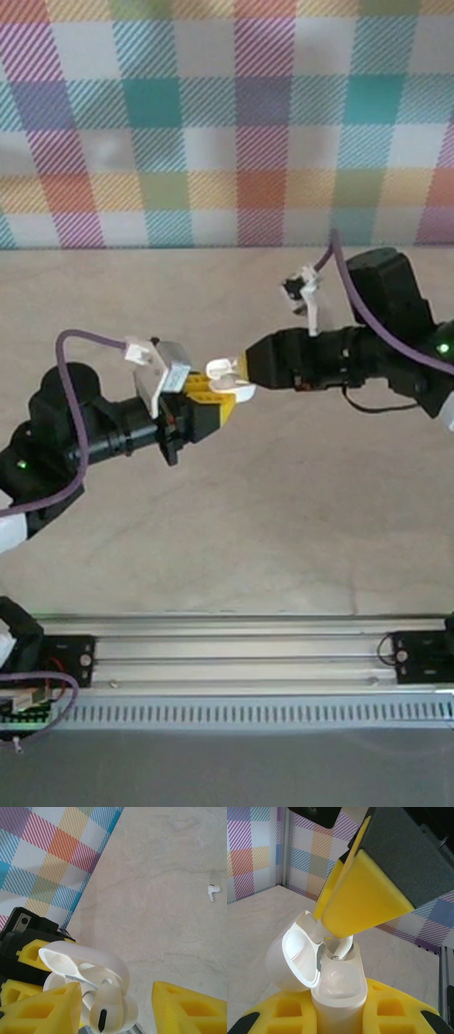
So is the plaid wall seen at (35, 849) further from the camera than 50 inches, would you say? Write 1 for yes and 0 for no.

0

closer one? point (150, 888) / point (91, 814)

point (150, 888)

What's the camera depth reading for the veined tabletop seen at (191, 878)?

16.0 inches

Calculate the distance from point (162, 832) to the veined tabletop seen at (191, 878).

6.8 inches

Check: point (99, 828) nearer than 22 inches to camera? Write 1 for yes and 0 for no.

0

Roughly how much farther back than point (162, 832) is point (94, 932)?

4.3 inches

